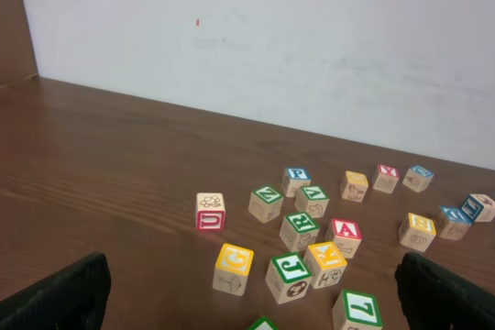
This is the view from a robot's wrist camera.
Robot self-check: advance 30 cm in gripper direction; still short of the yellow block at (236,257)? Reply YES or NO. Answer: NO
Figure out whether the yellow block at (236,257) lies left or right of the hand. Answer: I'd say left.
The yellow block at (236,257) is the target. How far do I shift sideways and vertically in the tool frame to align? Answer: It's 1.4 cm to the left and 12.2 cm down.
